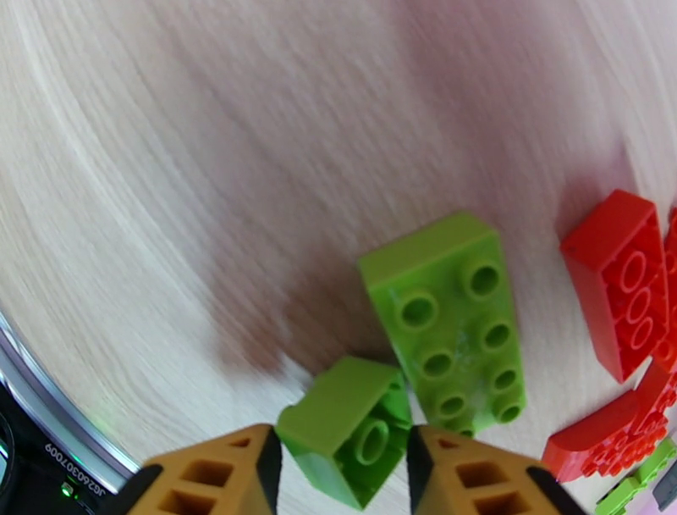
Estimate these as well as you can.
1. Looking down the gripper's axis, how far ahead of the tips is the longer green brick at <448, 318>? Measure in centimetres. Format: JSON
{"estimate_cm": 0.6}
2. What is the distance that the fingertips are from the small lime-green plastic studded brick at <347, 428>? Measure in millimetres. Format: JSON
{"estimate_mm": 15}
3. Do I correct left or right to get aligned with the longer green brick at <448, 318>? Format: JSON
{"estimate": "right"}
